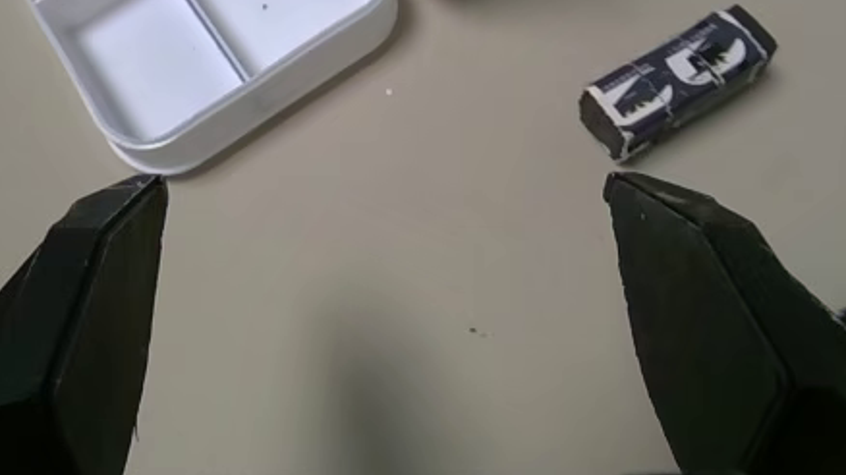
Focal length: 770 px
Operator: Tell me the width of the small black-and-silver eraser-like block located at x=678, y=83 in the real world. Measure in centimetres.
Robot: 1.8 cm
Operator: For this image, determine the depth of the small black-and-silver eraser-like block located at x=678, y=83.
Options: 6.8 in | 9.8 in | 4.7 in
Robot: 6.8 in
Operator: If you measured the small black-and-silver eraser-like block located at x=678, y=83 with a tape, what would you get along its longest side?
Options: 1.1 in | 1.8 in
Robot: 1.8 in
